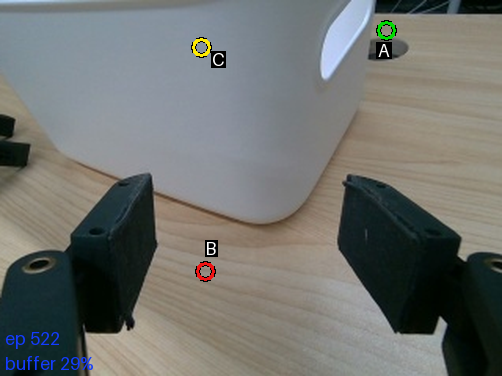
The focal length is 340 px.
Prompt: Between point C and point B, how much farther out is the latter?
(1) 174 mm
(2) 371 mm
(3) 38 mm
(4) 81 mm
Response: (4) 81 mm

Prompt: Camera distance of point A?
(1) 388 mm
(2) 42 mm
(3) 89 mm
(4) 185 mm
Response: (1) 388 mm

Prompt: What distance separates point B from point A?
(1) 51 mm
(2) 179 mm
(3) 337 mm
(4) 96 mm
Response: (3) 337 mm

